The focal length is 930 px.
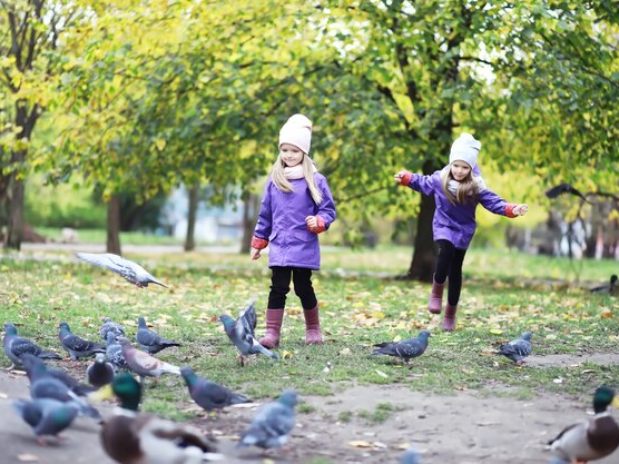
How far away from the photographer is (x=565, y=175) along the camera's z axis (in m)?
16.5

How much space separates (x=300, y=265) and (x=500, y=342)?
2.16 m

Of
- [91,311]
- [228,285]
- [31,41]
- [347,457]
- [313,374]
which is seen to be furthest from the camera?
[31,41]

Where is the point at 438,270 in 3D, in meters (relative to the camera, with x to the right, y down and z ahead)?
(1.28, 0.39, 9.23)

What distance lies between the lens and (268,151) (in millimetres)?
17263

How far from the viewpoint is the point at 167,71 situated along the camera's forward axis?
15.7 m

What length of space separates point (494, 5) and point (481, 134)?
2.83m

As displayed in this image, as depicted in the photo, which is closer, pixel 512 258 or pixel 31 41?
pixel 31 41

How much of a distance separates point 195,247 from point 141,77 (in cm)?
2040

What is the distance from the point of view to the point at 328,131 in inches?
636

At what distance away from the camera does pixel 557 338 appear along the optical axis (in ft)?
30.1

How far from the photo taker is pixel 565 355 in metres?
8.19

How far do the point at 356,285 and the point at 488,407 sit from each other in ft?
32.6

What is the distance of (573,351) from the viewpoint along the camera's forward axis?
8.41 metres

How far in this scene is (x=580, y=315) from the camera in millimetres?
11536

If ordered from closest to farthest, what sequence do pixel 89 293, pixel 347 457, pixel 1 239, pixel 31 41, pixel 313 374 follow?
pixel 347 457 → pixel 313 374 → pixel 89 293 → pixel 31 41 → pixel 1 239

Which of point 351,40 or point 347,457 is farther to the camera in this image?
point 351,40

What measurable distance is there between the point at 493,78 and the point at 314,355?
9995 millimetres

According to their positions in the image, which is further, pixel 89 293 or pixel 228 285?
pixel 228 285

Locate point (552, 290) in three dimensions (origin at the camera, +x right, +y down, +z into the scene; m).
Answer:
(4.27, 1.04, 16.28)

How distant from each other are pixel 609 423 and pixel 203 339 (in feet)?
15.4

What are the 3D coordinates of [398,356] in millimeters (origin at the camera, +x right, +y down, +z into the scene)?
(678, 955, 7092)

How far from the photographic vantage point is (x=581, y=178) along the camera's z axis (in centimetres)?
1863
